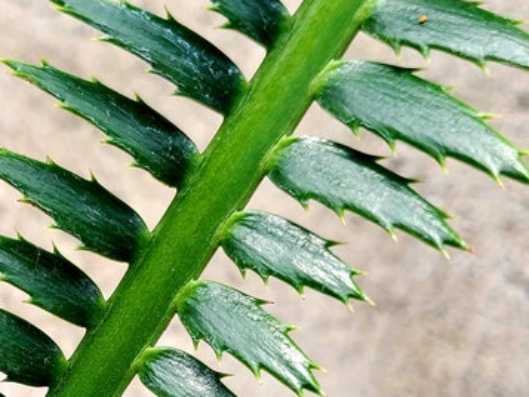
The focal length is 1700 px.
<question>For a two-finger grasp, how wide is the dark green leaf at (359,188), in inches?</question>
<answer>Just about 0.5 in.</answer>
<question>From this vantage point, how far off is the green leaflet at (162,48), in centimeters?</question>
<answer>Roughly 37.6 cm.</answer>
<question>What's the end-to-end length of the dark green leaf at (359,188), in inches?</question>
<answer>Maybe 1.7 in.</answer>
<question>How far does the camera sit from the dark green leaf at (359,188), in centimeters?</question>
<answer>About 36.1 cm from the camera.</answer>
